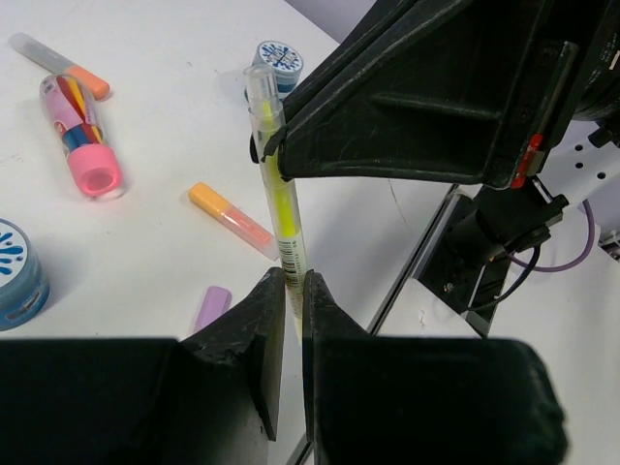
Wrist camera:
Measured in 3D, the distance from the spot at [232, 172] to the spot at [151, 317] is eight inches.
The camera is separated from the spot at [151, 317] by thirteen inches.
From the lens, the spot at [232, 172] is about eighteen inches away.
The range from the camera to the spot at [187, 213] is sixteen inches.
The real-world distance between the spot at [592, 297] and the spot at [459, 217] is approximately eleven inches.
